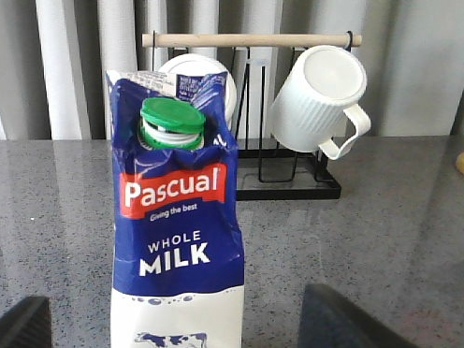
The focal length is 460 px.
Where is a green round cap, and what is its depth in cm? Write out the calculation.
Pixel: (172, 114)
Endpoints: (141, 107), (204, 122)
Apparent span = √((204 - 141)² + (122 - 107)²) = 65 px
Physical span ≈ 2.9 cm
Distance from the camera = focal length · physical span / apparent span = 460 · 2.9 / 65 = 20.5 cm
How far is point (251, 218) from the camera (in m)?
0.510
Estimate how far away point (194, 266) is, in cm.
22.6
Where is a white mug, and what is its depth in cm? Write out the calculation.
Pixel: (324, 86)
Endpoints: (301, 152), (354, 56)
Apparent span = √((354 - 301)² + (152 - 56)²) = 110 px
Physical span ≈ 11.7 cm
Distance from the camera = focal length · physical span / apparent span = 460 · 11.7 / 110 = 48.9 cm
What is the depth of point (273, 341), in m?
0.348
